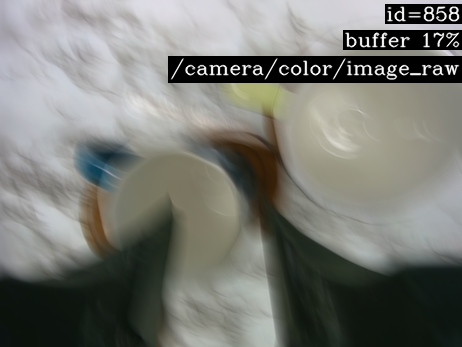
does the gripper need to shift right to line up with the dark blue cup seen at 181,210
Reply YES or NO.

NO.

